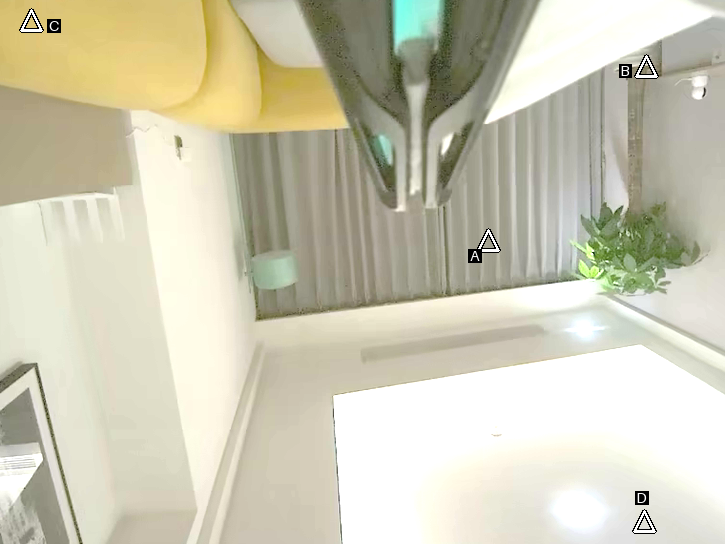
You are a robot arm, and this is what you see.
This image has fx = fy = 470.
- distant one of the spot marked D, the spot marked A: spot marked A
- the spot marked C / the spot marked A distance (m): 3.40
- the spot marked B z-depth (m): 2.73
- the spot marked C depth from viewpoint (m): 0.57
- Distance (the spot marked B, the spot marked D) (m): 2.61
